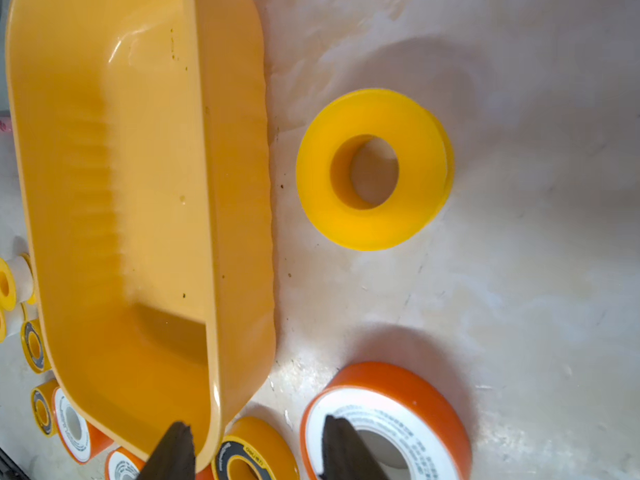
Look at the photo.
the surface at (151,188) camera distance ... 23 cm
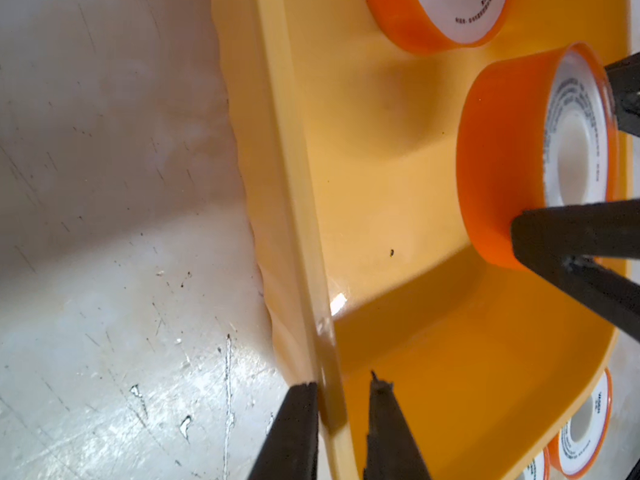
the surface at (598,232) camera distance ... 9 cm
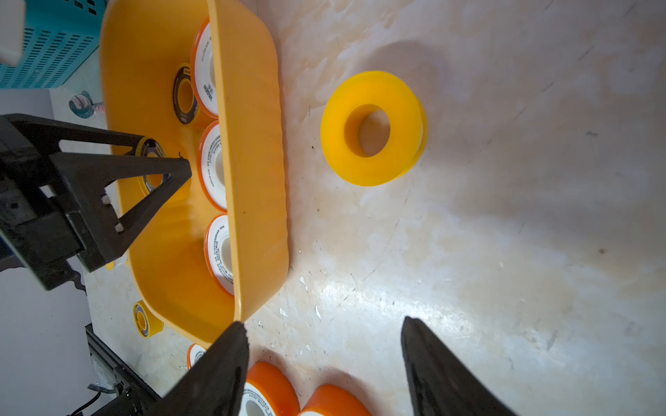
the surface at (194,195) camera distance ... 26 cm
